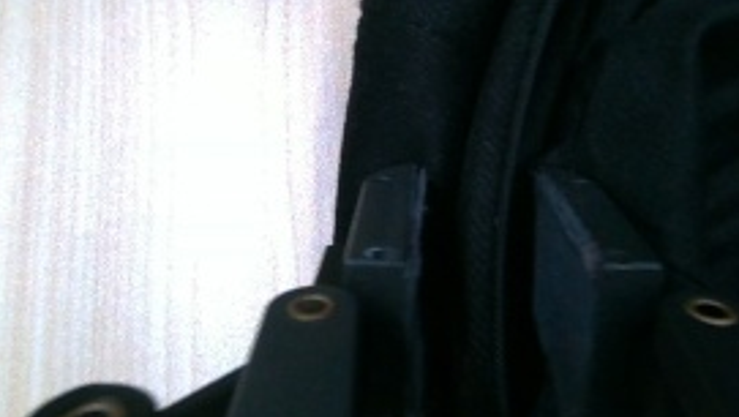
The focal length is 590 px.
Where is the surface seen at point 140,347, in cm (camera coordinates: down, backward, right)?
(3.1, -14.0, -5.1)

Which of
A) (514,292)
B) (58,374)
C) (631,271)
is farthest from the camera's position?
(58,374)

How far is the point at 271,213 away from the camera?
143 millimetres

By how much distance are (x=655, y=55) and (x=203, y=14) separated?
0.113m

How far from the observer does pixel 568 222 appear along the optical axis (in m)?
0.073

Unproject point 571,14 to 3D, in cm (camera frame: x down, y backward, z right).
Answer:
(-3.0, -8.8, 3.1)

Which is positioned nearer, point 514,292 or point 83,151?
point 514,292

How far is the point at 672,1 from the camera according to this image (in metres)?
0.087

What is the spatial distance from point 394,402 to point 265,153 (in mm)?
84

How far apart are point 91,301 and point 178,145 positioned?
0.041 meters

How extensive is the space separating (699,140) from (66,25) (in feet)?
0.494

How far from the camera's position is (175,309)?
141 mm

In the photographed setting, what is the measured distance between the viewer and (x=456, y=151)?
90 mm

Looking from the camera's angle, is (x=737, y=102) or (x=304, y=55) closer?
(x=737, y=102)

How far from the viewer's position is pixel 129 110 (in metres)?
0.150

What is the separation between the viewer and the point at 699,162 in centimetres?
7.9

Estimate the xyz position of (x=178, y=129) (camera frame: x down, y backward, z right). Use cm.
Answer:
(-2.0, -14.8, -4.6)

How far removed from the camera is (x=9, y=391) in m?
0.141

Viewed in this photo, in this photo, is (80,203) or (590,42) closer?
(590,42)

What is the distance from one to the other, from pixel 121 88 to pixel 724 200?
0.136m

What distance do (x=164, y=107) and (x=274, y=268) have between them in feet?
0.161

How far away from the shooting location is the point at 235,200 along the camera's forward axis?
0.472ft

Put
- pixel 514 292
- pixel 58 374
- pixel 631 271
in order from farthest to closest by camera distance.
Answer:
pixel 58 374, pixel 514 292, pixel 631 271
